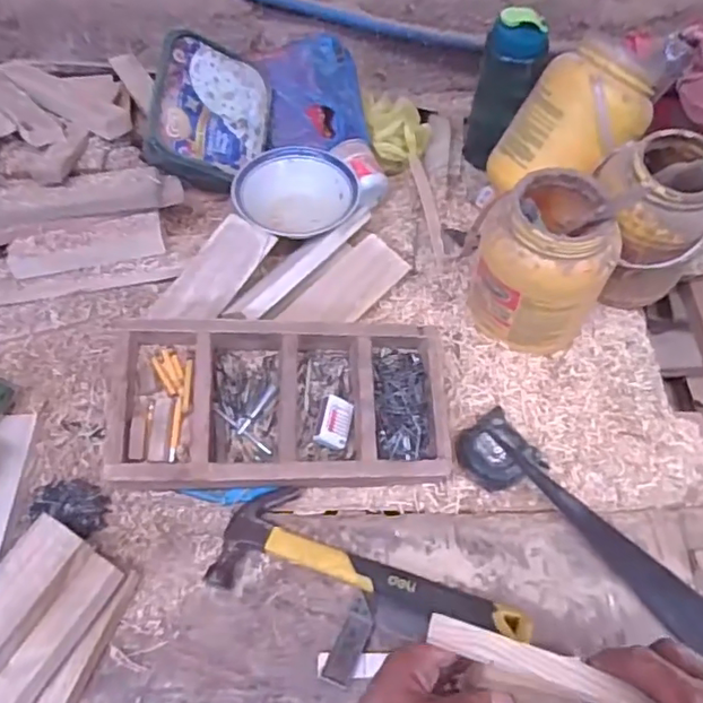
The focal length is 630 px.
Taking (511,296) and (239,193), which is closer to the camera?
(511,296)

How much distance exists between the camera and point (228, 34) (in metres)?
1.052

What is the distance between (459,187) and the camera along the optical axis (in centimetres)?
99.6

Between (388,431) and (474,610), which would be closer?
(474,610)

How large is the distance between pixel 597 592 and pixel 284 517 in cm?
35.0

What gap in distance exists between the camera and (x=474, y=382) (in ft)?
2.646

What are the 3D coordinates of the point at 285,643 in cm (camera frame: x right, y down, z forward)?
(-6.8, 29.8, 64.2)

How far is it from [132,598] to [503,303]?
53.9cm

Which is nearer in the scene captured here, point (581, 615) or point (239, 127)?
point (581, 615)

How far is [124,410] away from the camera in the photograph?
2.206 ft

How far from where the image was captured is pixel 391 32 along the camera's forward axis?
103.7 cm

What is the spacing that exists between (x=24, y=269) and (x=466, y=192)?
651 millimetres

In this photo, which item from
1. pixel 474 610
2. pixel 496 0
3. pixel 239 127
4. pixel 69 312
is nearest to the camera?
pixel 474 610

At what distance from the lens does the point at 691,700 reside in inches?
14.51

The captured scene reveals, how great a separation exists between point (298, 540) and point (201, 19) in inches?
33.86

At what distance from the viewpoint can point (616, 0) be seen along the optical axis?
3.363ft

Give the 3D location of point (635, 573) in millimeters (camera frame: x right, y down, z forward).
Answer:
(304, 238, 673)

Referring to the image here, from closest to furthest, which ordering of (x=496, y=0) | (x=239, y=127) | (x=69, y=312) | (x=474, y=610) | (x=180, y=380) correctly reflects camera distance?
1. (x=474, y=610)
2. (x=180, y=380)
3. (x=69, y=312)
4. (x=239, y=127)
5. (x=496, y=0)

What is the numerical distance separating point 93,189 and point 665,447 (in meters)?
0.820

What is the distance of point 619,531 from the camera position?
2.288ft

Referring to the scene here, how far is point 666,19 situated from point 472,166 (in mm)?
404

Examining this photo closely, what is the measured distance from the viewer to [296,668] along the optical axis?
2.069ft

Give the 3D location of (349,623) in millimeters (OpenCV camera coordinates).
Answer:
(-2, 278, 644)
